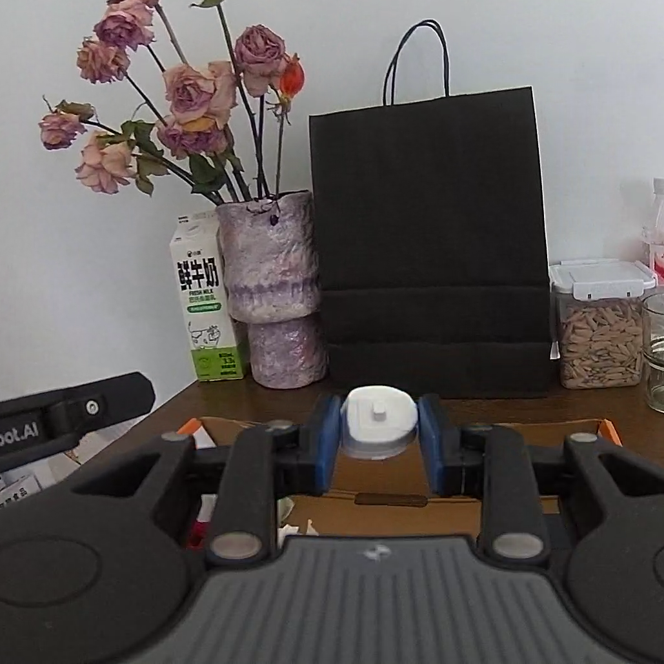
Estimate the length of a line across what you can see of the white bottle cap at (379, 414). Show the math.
Actual size ~ 1.9 cm
Opposite edges: (379, 385), (379, 459)
Size in the image = 459 - 385 = 74 px
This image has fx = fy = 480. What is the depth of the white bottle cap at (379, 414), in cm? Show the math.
Depth = focal length * actual size / size in the image = 480 * 1.9 / 74 = 12.3 cm
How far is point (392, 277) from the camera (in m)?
0.52
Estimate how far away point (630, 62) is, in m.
0.48
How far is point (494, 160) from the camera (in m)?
0.46
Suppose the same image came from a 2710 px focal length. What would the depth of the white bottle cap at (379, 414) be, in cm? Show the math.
Depth = focal length * actual size / size in the image = 2710 * 1.9 / 74 = 69.6 cm
